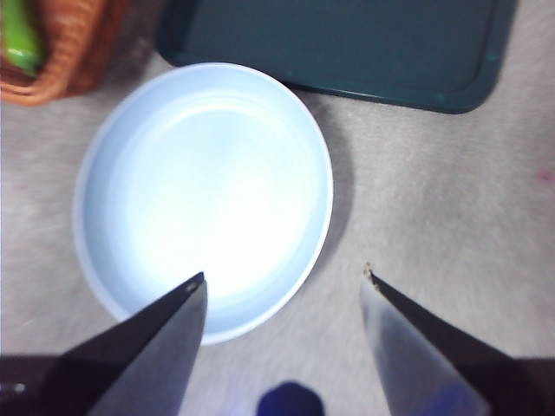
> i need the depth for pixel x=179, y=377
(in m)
0.104 meters
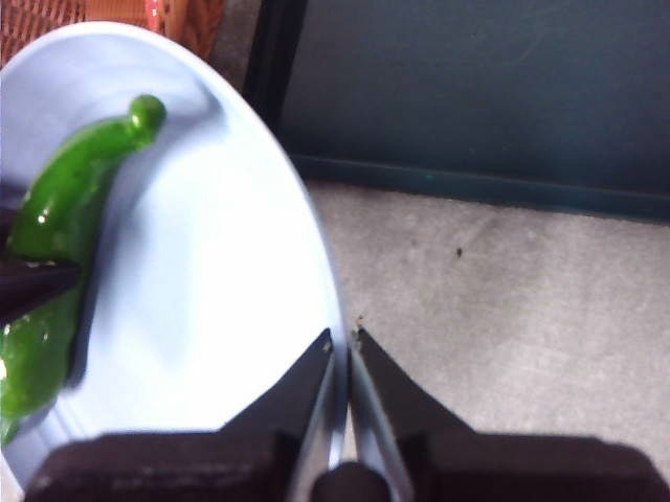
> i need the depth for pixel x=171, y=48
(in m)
0.128 meters
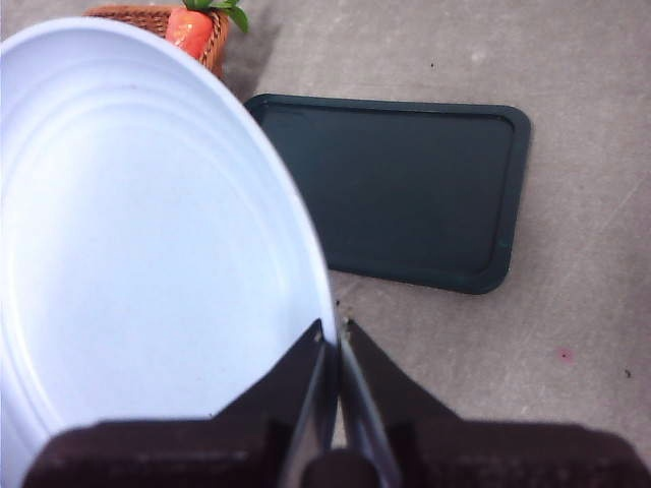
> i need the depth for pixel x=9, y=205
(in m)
0.183 meters
